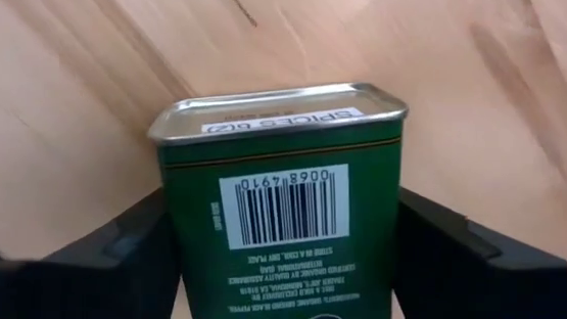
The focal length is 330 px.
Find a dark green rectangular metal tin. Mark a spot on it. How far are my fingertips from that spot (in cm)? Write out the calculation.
Where the fingertips would meet: pixel (288, 191), depth ≈ 10.9 cm
Dark green rectangular metal tin: pixel (280, 181), depth ≈ 7.3 cm
Forward = object depth - fingertip depth = 7.3 - 10.9 = -3.6 cm
Right of the fingertips ≈ -0.5 cm
Down from the fingertips ≈ -0.8 cm
Total distance = √(forward² + right² + down²) = √((-3.6)² + (-0.5)² + (-0.8)²) = 3.7 cm
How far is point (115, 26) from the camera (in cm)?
9.3
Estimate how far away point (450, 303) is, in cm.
7.0
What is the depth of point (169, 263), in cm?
7.6
